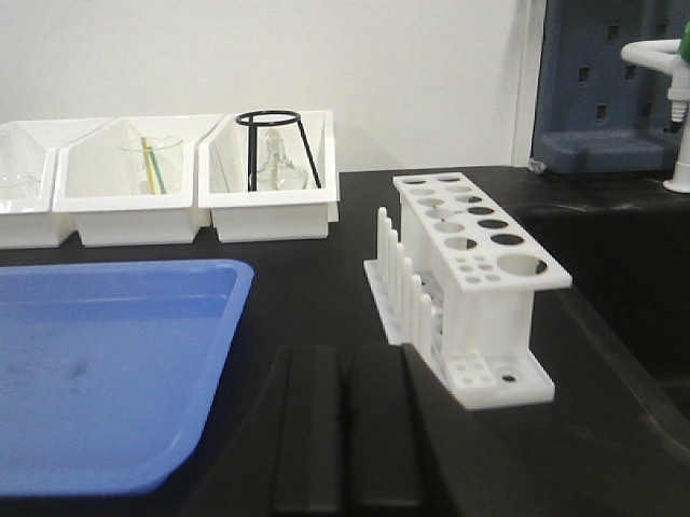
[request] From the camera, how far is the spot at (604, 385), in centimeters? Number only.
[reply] 38.4
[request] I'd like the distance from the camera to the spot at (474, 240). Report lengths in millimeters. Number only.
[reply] 383
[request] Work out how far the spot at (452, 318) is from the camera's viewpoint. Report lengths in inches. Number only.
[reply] 14.9
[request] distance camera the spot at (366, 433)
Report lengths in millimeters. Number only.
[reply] 86
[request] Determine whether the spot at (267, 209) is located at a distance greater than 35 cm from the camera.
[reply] Yes
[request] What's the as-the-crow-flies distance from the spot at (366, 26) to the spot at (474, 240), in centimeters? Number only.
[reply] 52.9
